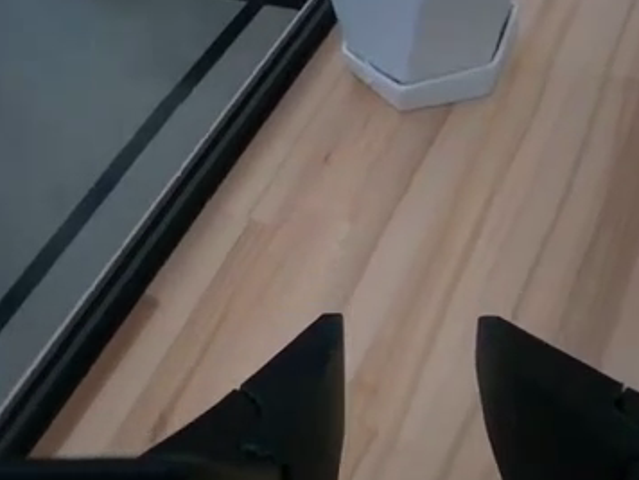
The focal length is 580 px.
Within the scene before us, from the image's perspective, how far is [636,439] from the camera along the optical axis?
5.9 centimetres

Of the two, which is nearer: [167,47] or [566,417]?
[566,417]

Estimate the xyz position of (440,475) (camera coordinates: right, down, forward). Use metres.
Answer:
(0.061, 0.117, 0.284)

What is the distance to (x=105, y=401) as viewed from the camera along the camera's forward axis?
0.355 metres

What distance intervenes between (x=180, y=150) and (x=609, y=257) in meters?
1.577

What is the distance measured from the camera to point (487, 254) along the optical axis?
13.49 inches

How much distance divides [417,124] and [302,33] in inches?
5.40

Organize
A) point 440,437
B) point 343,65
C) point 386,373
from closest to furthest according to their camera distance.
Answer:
1. point 440,437
2. point 386,373
3. point 343,65

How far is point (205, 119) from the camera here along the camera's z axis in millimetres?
1808

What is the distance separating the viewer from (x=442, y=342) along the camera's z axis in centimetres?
32.0

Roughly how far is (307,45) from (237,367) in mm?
271

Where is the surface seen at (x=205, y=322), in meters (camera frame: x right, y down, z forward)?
(-0.070, 0.051, 0.366)

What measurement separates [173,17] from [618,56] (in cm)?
202.7

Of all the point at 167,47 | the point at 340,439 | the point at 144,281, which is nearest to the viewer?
the point at 340,439

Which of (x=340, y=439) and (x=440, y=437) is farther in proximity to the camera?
(x=440, y=437)

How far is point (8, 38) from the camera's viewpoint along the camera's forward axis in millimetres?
2341

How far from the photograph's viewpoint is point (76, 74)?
6.890 ft

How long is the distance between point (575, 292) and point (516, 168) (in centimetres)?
9.5

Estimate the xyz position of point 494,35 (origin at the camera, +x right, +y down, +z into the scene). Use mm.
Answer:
(118, -137, 384)

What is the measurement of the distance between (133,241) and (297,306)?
12.3cm

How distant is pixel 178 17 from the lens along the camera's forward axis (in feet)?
7.066

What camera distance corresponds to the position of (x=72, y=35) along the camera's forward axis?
2.245 m

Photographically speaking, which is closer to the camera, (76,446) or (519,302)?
(519,302)
